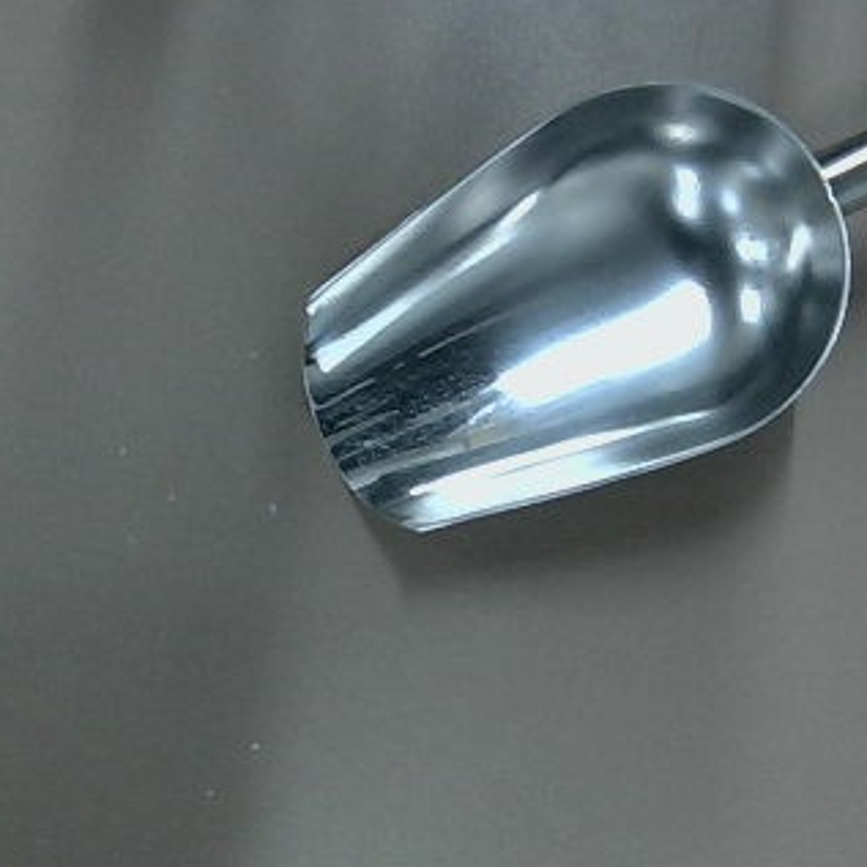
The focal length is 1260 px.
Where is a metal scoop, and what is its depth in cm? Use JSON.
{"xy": [586, 321], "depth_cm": 34.4}
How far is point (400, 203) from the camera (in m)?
0.36
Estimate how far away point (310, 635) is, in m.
0.34
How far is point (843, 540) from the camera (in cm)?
36.1
